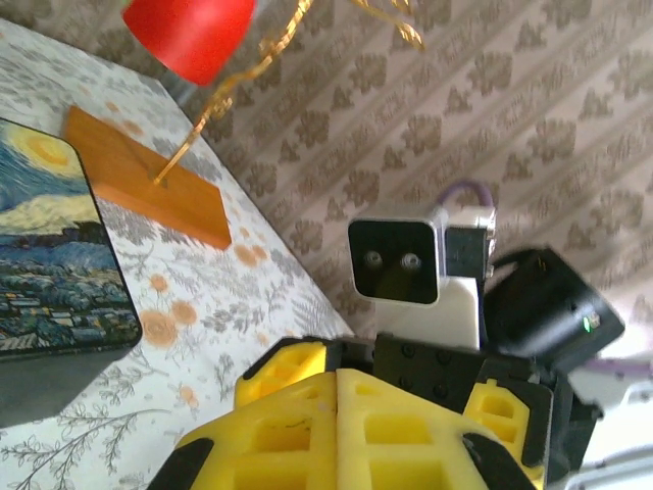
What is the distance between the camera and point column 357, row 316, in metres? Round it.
approximately 0.72 metres
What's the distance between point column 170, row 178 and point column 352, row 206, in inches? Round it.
approximately 12 inches
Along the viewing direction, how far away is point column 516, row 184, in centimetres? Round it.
approximately 62 centimetres
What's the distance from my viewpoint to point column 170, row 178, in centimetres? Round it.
approximately 51 centimetres
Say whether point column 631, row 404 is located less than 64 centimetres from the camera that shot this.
yes
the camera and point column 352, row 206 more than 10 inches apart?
yes
